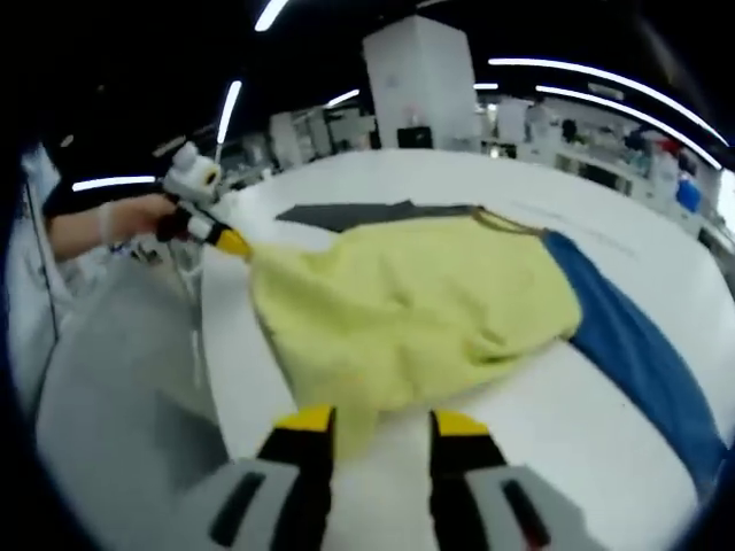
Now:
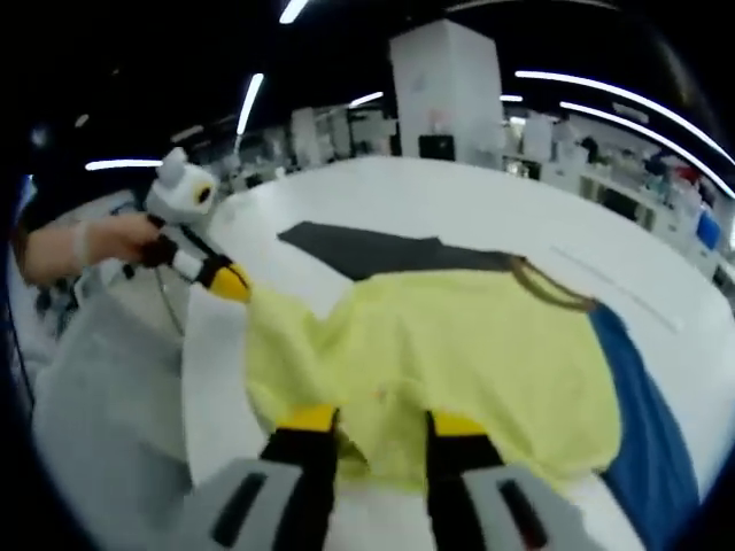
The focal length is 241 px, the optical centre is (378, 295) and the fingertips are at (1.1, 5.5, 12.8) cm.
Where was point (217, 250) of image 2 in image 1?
[222, 222]
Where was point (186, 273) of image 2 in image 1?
[198, 235]
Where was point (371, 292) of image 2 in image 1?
[353, 237]
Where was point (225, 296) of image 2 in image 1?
[232, 252]
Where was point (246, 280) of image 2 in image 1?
[249, 244]
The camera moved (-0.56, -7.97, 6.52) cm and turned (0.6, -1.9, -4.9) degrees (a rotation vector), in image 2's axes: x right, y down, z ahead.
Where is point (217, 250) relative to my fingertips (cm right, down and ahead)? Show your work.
Same point in image 1: (222, 222)
Lens distortion: too large to triangulate
Estimated depth ≈ 24.6 cm
Right of the camera ≈ -19.9 cm
Down from the camera ≈ -5.6 cm
Offset = (right, down, depth) - fingertips = (-19.9, -5.6, 24.6) - (1.1, 5.5, 12.8) = (-21.0, -11.1, 11.8) cm
Between the fingers? no
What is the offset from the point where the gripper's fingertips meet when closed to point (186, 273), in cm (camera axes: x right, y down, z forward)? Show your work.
Same point in image 1: (198, 235)
Lens distortion: too large to triangulate
Estimated depth ≈ 19.4 cm
Right of the camera ≈ -20.2 cm
Down from the camera ≈ -2.3 cm
Offset = (right, down, depth) - fingertips = (-20.2, -2.3, 19.4) - (1.1, 5.5, 12.8) = (-21.3, -7.8, 6.6) cm
Between the fingers? no
